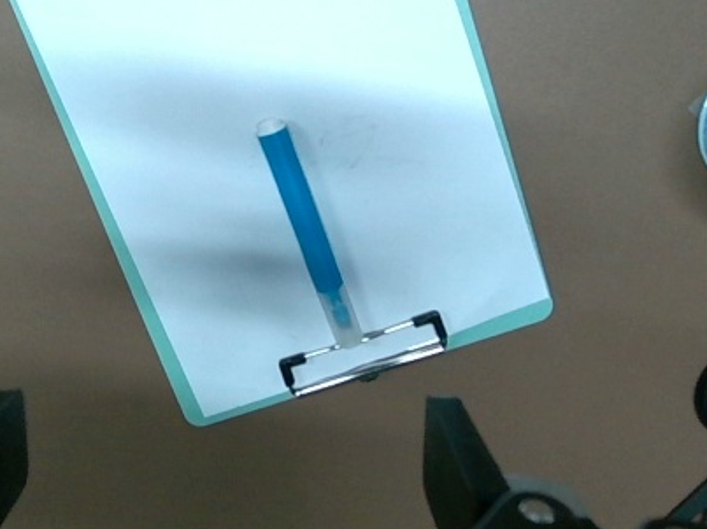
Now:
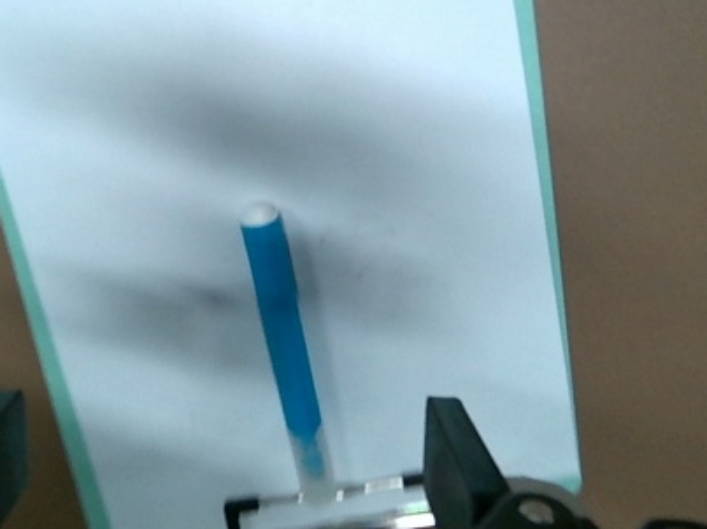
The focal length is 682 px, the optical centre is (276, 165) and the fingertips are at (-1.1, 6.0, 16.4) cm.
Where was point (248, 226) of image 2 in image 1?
[264, 135]
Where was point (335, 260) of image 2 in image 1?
[334, 155]
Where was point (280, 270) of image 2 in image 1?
[293, 166]
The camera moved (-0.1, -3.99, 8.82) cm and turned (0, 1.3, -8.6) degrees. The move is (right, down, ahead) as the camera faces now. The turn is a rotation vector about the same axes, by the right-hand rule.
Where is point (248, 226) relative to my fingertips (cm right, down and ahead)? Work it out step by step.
Same point in image 1: (264, 135)
Lens distortion: small
Without the rotation = (264, 135) rotated by (0, -1.3, 8.6) degrees = (253, 132)
Disparity in y = 132 − 226 = -94 px
Pixels from centre = 132 − 165 = -33 px
Depth = (focal length × move down − pixels from centre × move ahead) / disparity = (682 × (-3.99) − (-33) × 8.82) / (-94) = (-2721.18 − (-291.06)) / (-94) = -2430.12 / (-94) = 25.9 cm
Right of the camera = (x − centre x) × depth / focal length = (248 − 276) × 25.9 / 682 = -1.1 cm
Down from the camera = (y − centre y) × depth / focal length = (226 − 165) × 25.9 / 682 = 2.3 cm
From the fingertips = (right, down, depth) − fingertips = (-1.1, 2.3, 25.9) − (-1.1, 6.0, 16.4) = (0.0, -3.7, 9.5) cm
Between the fingers? no
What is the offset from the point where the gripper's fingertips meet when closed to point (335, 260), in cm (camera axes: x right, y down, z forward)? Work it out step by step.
Same point in image 1: (334, 155)
Lens distortion: small
Without the rotation = (334, 155) rotated by (0, -1.3, 8.6) degrees = (319, 163)
Disparity in y = 163 − 260 = -97 px
Pixels from centre = 163 − 165 = -2 px
Depth = (focal length × move down − pixels from centre × move ahead) / disparity = (682 × (-3.99) − (-2) × 8.82) / (-97) = (-2721.18 − (-17.64)) / (-97) = -2703.54 / (-97) = 27.9 cm
Right of the camera = (x − centre x) × depth / focal length = (335 − 276) × 27.9 / 682 = 2.4 cm
Down from the camera = (y − centre y) × depth / focal length = (260 − 165) × 27.9 / 682 = 3.9 cm
From the fingertips = (right, down, depth) − fingertips = (2.4, 3.9, 27.9) − (-1.1, 6.0, 16.4) = (3.5, -2.1, 11.5) cm
Between the fingers? no
